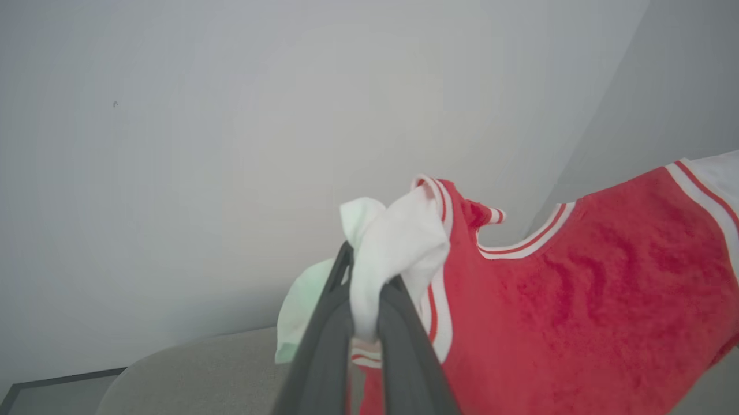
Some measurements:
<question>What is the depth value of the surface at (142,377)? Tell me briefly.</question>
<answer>38.2 centimeters.</answer>
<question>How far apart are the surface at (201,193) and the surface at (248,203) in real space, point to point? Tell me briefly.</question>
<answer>6.6 centimeters or so.</answer>
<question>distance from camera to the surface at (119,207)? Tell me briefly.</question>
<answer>39.1 centimeters or so.</answer>
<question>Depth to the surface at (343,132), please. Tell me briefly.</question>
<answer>Depth: 39.5 centimeters.</answer>
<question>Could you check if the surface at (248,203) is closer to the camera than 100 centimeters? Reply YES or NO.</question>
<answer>YES.</answer>
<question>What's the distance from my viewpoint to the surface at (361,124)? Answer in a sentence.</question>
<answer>It's roughly 39.2 centimeters from the lens.</answer>
